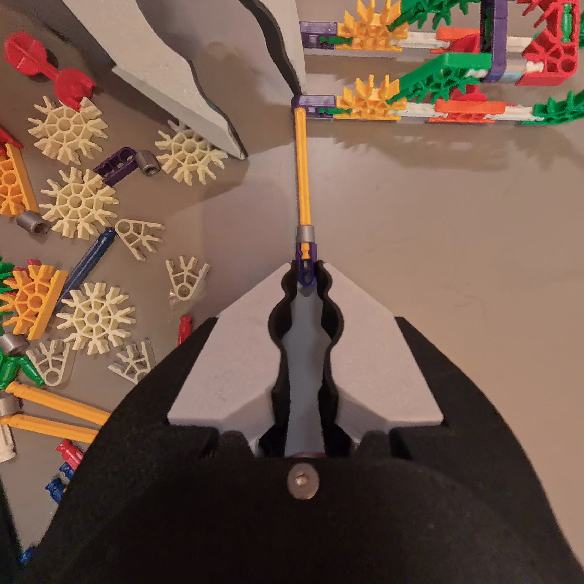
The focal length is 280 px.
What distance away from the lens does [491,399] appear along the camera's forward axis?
15.1 cm

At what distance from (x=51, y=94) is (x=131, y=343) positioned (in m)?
0.146

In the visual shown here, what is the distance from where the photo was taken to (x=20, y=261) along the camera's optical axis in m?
0.159

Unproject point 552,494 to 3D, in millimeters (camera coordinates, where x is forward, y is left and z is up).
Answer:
(148, -147, -114)

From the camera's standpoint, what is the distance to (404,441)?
59mm

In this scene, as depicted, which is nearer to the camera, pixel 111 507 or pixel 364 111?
pixel 111 507

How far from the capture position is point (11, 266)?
0.158m

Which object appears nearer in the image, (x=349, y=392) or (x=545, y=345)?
(x=349, y=392)

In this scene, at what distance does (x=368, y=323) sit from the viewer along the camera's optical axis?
0.297 ft

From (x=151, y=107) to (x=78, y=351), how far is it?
14.2 cm

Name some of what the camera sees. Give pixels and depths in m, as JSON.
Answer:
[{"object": "yellow rod", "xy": [302, 171], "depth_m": 0.150}, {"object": "small purple clip", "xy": [306, 267], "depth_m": 0.151}]

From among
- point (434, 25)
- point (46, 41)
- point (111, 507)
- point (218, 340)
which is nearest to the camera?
point (111, 507)

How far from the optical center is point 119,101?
161mm

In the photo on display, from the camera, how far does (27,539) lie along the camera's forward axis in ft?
0.508

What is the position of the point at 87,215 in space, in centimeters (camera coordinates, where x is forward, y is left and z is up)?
(15.3, 10.9, 4.1)

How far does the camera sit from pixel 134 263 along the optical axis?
15.8cm

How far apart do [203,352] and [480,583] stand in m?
0.072

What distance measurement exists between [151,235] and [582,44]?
0.253 m
